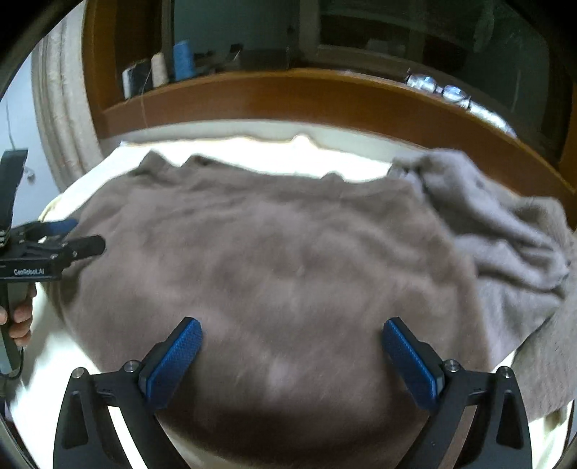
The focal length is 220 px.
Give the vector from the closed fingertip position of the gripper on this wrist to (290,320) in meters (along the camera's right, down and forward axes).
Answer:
(-0.001, 0.006, 0.004)

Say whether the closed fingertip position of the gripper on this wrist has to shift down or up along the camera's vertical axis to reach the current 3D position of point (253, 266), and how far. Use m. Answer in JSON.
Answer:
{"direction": "up", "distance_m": 0.025}

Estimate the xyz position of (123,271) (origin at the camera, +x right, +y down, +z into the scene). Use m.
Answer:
(-0.139, 0.017, 0.149)

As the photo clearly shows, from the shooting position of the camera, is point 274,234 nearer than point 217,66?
Yes

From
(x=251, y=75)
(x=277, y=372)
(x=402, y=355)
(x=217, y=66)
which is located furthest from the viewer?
(x=217, y=66)

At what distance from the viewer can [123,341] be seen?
0.109 m

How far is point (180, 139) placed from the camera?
0.475m

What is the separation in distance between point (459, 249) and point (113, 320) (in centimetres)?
27.4

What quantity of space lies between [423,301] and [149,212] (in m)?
0.274

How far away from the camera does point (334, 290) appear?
149 mm

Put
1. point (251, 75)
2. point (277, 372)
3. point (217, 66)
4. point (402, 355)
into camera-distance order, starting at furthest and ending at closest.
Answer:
point (217, 66)
point (251, 75)
point (277, 372)
point (402, 355)

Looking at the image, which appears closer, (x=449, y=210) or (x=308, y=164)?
(x=449, y=210)

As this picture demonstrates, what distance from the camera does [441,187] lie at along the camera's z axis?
0.702 ft

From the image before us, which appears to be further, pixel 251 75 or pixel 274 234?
pixel 251 75

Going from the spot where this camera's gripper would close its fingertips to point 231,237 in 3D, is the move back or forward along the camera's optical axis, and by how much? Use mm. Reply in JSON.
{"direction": "forward", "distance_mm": 54}

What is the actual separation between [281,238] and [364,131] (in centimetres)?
31.1

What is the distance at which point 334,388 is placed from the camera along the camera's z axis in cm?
9.9

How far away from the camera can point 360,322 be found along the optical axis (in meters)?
0.128

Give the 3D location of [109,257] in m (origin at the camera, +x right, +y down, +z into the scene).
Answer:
(-0.170, 0.006, 0.160)

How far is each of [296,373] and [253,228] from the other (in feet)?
0.402

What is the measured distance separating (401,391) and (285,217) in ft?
0.532

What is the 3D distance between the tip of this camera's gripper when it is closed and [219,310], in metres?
0.047

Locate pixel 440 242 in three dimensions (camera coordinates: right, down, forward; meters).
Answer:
(0.120, -0.008, 0.150)

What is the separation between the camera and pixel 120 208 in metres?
0.221

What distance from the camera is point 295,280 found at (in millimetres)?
157

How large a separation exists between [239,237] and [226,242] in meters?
0.012

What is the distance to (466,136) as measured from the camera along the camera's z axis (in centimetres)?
27.5
